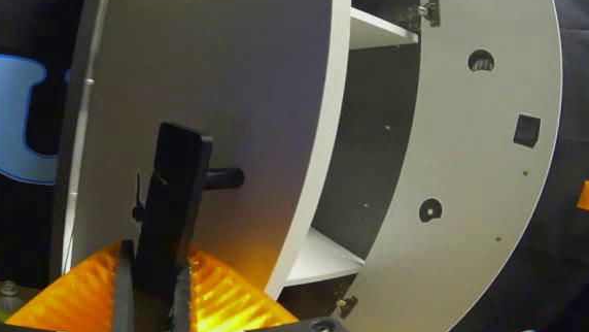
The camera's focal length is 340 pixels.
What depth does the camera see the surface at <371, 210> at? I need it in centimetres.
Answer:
61.2 centimetres
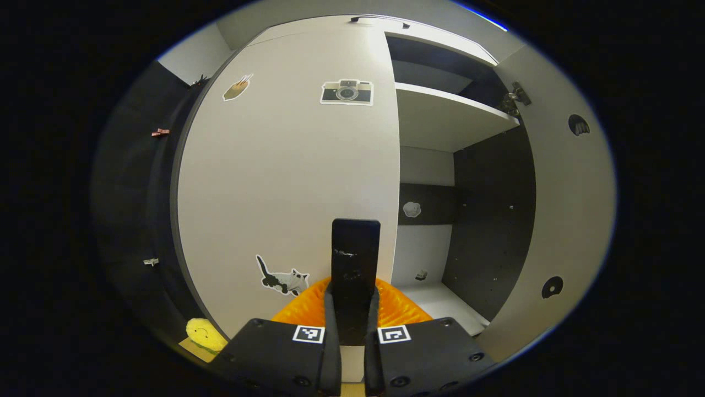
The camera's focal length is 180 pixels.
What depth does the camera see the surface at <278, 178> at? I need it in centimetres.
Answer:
14.0 centimetres
